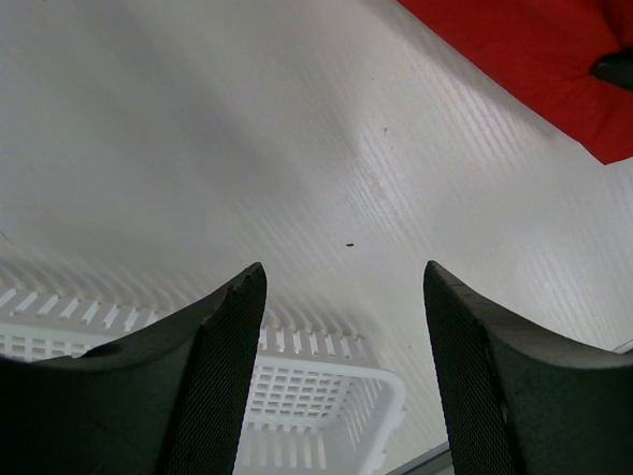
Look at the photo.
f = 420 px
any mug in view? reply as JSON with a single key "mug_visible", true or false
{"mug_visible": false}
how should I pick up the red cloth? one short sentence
Pinch a fold or edge of the fabric and lift slowly.
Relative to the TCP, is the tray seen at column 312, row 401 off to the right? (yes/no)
no
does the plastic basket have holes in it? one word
Yes
